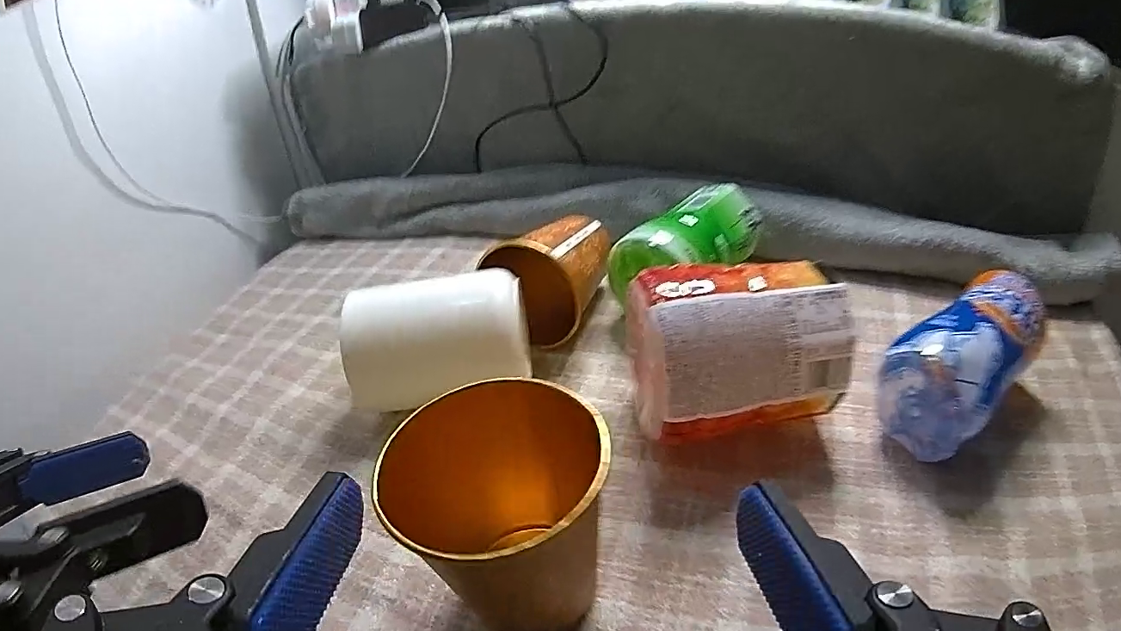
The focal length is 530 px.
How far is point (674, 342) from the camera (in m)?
0.205
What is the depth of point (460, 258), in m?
0.449
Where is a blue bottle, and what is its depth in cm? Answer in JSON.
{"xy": [963, 365], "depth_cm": 17.7}
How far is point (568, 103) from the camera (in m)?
0.420
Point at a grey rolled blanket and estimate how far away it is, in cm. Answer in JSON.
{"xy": [456, 201], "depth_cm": 48.5}
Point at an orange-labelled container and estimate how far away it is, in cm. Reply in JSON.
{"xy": [744, 348], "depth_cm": 20.5}
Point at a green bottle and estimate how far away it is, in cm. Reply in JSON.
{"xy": [688, 240], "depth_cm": 30.0}
